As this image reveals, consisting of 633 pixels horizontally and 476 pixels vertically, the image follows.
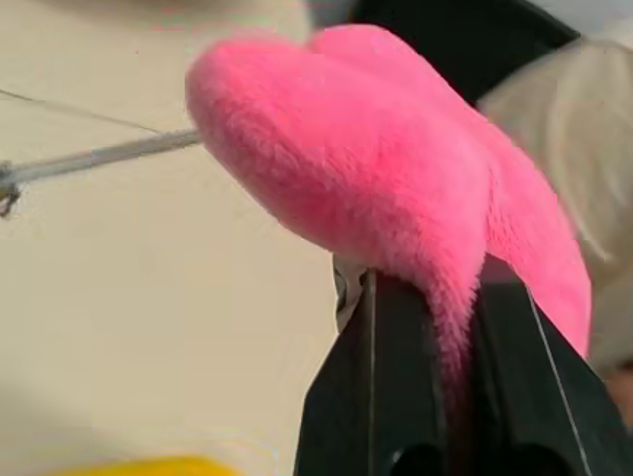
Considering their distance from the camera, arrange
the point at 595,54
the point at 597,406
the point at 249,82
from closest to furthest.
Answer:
the point at 597,406 → the point at 249,82 → the point at 595,54

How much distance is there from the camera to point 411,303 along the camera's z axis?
0.225ft

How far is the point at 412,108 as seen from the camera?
3.36 inches

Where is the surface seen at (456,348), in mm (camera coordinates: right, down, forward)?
(16, 13, 67)

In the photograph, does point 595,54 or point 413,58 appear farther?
point 595,54

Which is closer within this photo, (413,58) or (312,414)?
(312,414)

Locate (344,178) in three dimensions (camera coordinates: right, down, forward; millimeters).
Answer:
(4, -8, 76)

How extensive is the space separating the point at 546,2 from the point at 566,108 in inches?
15.34

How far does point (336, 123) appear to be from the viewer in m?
0.081

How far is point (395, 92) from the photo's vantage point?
0.291ft

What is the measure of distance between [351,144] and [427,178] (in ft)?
0.037

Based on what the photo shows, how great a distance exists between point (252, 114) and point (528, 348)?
0.155 feet

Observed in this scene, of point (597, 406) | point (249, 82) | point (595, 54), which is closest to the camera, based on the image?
point (597, 406)

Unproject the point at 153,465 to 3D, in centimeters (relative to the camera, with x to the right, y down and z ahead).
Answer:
(-6.3, 8.8, 23.1)

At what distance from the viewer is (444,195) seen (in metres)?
0.075

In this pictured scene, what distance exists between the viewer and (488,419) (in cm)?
6.2

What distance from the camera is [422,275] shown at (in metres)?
0.070

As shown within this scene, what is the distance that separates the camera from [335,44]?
10.0 cm

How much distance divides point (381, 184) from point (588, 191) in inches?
19.04

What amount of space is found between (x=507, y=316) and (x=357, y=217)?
2.3cm

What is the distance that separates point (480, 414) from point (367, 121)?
42mm

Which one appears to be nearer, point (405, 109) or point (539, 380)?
point (539, 380)

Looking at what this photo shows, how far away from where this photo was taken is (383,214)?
0.242 ft
